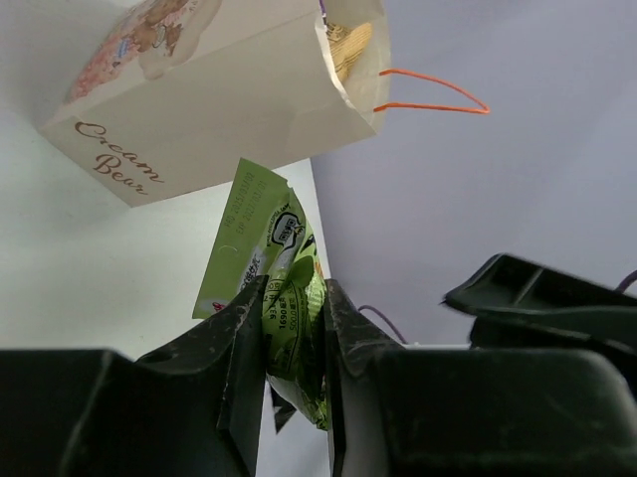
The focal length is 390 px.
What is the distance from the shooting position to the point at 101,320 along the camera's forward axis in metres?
0.361

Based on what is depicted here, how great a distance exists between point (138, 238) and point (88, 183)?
75 millimetres

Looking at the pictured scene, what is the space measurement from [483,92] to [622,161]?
27.7 cm

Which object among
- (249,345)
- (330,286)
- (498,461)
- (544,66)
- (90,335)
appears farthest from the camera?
(544,66)

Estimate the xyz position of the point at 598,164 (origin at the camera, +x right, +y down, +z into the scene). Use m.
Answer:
(0.530, -0.144, 0.712)

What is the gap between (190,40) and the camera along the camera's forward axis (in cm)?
26.4

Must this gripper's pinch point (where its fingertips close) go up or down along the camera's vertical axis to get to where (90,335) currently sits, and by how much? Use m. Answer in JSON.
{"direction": "down", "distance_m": 0.067}

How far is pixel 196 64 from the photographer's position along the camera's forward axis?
257 millimetres

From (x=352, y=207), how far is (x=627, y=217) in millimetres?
524

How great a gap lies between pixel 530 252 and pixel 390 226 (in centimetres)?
28.6

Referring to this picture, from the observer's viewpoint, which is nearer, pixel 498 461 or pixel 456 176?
pixel 498 461

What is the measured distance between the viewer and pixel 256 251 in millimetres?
144

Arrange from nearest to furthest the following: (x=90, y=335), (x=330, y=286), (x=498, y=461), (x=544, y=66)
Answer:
(x=498, y=461) → (x=330, y=286) → (x=90, y=335) → (x=544, y=66)

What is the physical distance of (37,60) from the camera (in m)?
0.337

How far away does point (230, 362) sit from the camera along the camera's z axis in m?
0.080

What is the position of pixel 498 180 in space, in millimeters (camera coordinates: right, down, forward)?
(378, -125, 784)

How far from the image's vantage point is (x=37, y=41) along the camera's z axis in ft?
1.115

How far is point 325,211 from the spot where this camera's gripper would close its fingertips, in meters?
0.789

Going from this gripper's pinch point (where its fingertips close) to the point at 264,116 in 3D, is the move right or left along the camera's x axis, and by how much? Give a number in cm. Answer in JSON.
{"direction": "left", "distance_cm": 2.8}

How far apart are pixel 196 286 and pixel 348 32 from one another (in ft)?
1.095

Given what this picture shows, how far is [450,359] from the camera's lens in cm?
3.3

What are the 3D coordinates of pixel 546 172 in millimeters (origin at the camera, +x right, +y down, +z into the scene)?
(456, -135, 748)

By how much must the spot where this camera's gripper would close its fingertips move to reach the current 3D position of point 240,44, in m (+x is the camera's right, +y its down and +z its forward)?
(-0.039, -0.140, 0.092)

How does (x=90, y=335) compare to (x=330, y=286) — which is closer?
(x=330, y=286)

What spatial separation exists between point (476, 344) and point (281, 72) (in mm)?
216

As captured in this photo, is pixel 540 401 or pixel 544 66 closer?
pixel 540 401

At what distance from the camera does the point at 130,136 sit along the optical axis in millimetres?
324
